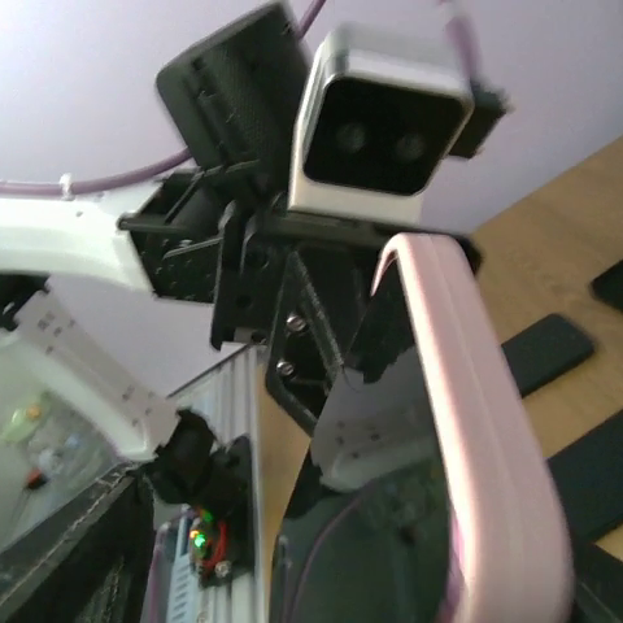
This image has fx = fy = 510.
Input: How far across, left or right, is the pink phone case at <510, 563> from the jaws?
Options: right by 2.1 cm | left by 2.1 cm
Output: right by 2.1 cm
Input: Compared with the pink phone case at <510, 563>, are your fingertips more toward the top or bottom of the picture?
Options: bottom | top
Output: top
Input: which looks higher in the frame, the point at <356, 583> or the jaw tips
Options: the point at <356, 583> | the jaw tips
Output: the jaw tips
